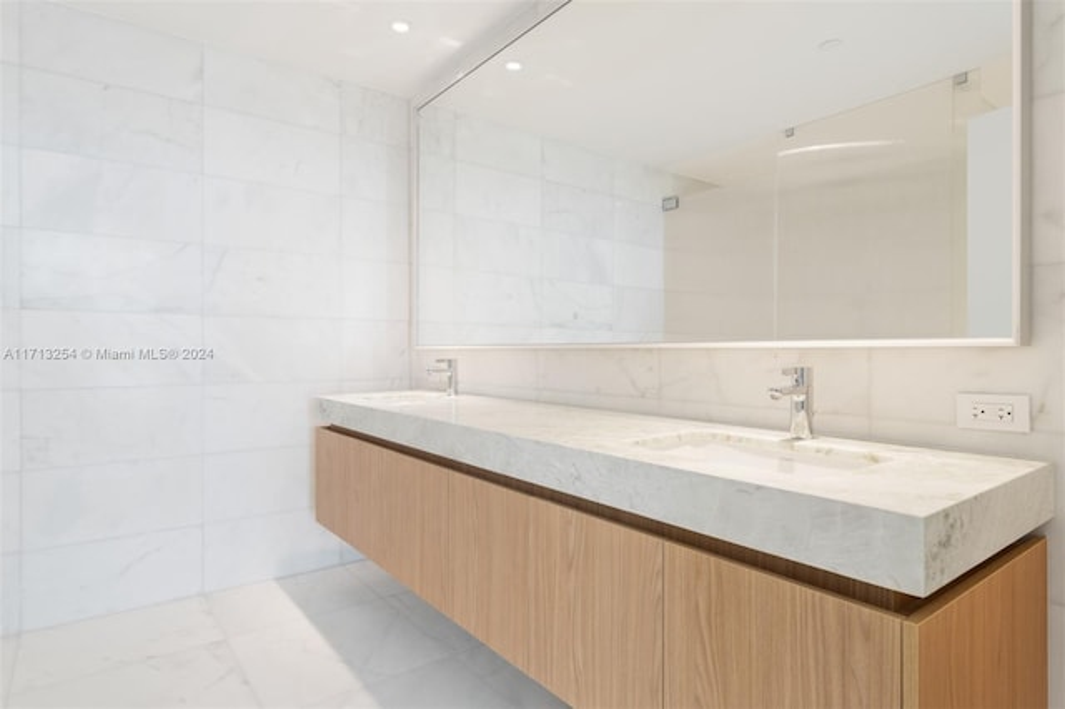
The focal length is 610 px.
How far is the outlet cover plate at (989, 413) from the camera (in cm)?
122.9
